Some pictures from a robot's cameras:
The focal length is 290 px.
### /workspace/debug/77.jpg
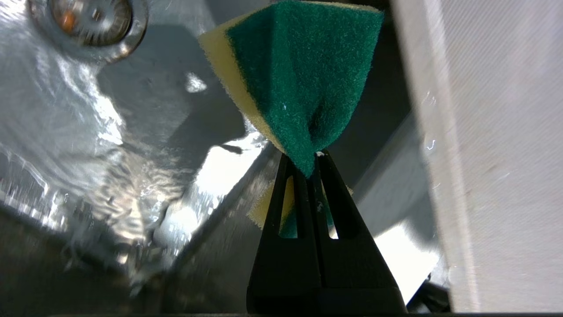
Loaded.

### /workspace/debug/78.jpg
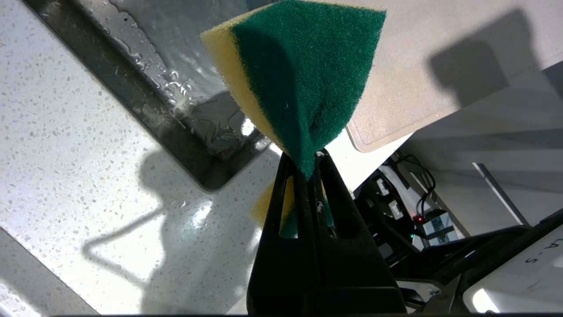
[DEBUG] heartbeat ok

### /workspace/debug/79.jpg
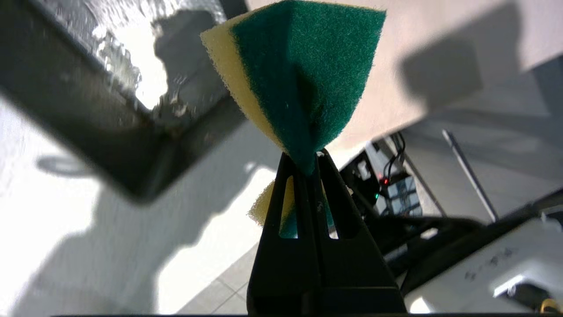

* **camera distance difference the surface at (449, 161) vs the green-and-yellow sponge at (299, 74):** 81.2 centimetres.
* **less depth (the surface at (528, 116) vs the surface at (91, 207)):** The surface at (91, 207).
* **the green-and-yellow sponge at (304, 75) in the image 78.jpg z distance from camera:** 7.4 centimetres.
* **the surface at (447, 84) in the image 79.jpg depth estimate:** 28.9 centimetres.
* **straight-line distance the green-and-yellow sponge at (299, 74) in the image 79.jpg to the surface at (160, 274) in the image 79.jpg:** 26.8 centimetres.
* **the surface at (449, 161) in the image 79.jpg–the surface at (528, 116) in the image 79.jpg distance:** 39.5 centimetres.
